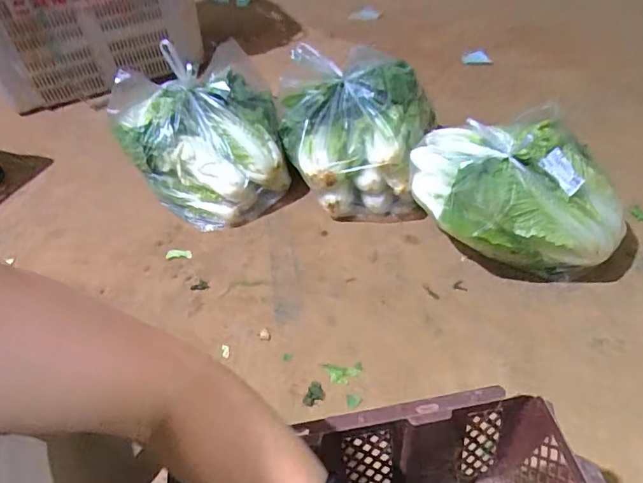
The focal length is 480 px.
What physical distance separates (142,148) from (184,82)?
0.16 m

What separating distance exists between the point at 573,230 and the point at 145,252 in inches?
31.62

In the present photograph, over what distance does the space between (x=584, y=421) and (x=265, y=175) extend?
694 millimetres

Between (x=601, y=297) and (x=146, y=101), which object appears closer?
(x=601, y=297)

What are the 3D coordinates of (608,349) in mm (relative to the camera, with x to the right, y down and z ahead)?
(432, 162, 719)

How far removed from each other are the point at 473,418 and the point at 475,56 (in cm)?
122.0

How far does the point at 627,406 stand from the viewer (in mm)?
667

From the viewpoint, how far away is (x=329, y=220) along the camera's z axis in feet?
3.17

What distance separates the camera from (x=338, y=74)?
926mm

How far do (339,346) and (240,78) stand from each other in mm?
607

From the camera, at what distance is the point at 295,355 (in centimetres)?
77.2

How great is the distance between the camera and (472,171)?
2.489 feet

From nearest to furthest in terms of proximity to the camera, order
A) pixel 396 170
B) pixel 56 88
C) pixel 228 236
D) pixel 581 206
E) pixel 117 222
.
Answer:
pixel 581 206 → pixel 396 170 → pixel 228 236 → pixel 117 222 → pixel 56 88

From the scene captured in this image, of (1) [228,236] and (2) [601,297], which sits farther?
(1) [228,236]

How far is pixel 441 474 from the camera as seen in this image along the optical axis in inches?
18.81

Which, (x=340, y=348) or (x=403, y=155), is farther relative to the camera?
(x=403, y=155)

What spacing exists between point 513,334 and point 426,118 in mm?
461

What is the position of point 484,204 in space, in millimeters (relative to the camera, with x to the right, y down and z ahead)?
(248, -56, 724)

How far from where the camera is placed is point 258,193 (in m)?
0.98

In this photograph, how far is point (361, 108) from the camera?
0.93 metres

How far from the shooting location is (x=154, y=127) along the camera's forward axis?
0.95 m

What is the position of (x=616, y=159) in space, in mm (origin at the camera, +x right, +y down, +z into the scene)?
(610, -169, 987)

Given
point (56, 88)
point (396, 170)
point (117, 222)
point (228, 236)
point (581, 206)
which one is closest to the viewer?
point (581, 206)
